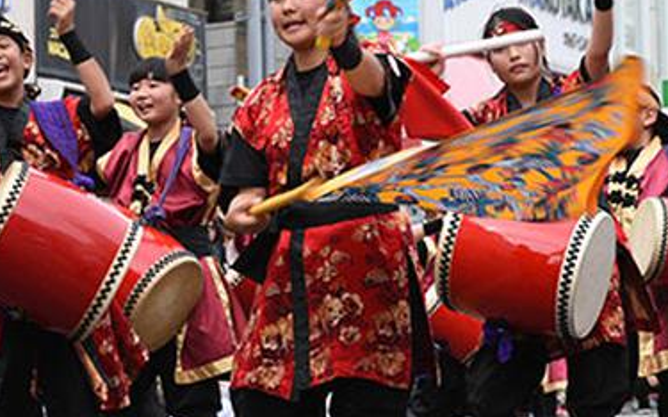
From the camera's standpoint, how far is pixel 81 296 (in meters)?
7.06

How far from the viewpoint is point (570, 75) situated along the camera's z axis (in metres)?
7.57

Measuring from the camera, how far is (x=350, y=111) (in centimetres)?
613

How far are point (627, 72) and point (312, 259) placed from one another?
919 millimetres

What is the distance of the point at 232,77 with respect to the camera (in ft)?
100

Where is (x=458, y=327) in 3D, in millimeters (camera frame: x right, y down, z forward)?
(518, 493, 10543)

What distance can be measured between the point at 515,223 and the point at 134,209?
2.01m

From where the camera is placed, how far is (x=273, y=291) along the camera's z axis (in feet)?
20.4

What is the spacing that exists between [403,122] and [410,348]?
22.2 inches

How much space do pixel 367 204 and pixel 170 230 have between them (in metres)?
3.07

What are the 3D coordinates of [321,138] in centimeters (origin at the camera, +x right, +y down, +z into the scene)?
(-3, -17, 613)

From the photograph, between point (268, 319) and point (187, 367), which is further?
point (187, 367)

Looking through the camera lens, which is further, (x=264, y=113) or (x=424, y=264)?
(x=424, y=264)

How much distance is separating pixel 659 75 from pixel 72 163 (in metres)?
31.5

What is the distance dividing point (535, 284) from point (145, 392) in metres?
3.11

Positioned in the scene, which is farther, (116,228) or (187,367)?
(187,367)

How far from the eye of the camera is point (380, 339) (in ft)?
20.2

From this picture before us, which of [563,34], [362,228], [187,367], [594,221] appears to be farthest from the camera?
[563,34]

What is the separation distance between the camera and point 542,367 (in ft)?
24.9

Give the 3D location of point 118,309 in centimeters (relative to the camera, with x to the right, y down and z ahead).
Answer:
(-64, 30, 753)

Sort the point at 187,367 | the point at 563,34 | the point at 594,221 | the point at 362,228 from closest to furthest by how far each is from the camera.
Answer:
the point at 362,228 < the point at 594,221 < the point at 187,367 < the point at 563,34

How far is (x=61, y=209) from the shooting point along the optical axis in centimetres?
697

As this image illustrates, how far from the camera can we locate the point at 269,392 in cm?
621
